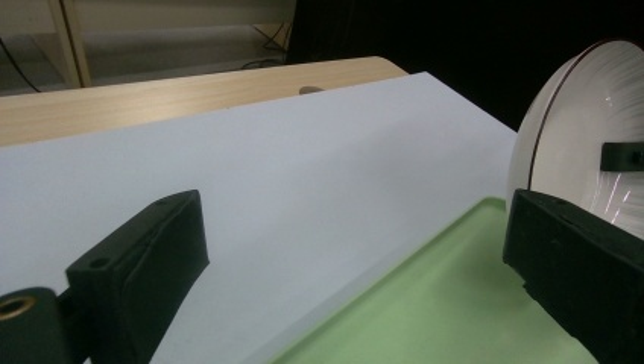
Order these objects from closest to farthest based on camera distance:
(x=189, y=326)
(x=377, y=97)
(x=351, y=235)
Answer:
(x=189, y=326) → (x=351, y=235) → (x=377, y=97)

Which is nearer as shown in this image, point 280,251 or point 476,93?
point 280,251

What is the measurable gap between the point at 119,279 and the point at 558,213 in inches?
3.69

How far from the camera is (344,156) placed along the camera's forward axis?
13.82 inches

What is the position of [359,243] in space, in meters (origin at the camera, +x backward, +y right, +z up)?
(-0.275, 0.031, -0.051)

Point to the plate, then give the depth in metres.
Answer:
(576, 120), 0.253 metres

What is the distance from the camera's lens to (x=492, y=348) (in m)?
0.235

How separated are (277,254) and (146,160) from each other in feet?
0.448

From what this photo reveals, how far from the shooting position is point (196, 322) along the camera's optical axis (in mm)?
197

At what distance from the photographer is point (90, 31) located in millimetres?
1220

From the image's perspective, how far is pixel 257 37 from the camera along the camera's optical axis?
2.109m

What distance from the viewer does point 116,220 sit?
0.749 ft

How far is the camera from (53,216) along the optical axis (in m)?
0.218

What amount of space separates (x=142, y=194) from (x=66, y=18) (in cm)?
128.8

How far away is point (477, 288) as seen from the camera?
0.270m

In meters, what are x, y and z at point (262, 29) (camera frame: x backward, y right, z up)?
(-2.163, -0.398, 1.006)

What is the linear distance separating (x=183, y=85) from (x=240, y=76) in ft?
0.272

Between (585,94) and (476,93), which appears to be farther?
(476,93)
